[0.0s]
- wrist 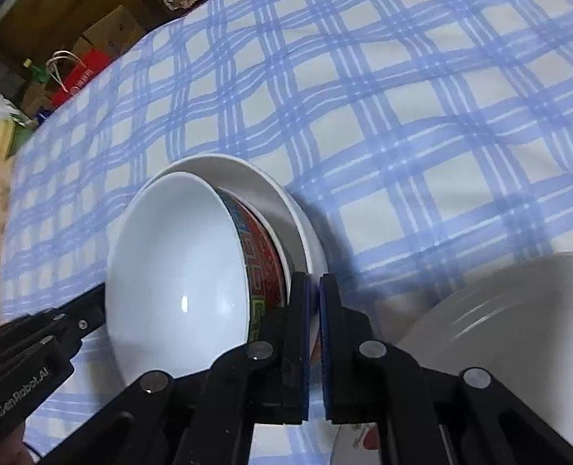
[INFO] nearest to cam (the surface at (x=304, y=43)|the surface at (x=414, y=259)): the surface at (x=414, y=259)
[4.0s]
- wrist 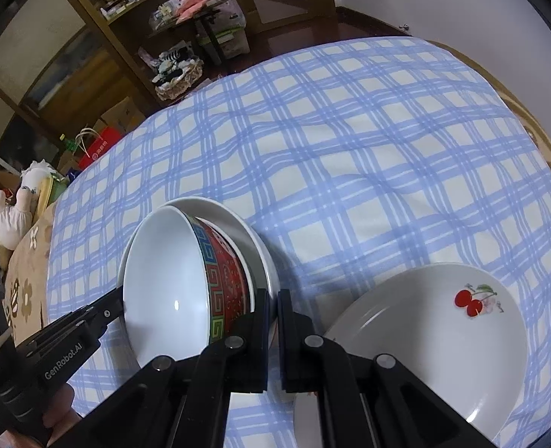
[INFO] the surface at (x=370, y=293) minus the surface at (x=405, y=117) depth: -8.0 centimeters
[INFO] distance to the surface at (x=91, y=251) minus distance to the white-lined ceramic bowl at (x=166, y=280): 11.1 centimeters
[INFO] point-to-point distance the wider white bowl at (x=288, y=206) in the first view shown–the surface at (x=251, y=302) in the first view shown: 4.6 centimeters
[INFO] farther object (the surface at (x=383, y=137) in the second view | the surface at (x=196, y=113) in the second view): the surface at (x=196, y=113) in the second view
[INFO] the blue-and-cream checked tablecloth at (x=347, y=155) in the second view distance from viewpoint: 20.3 centimeters
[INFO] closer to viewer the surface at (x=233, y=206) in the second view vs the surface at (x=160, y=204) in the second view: the surface at (x=233, y=206) in the second view
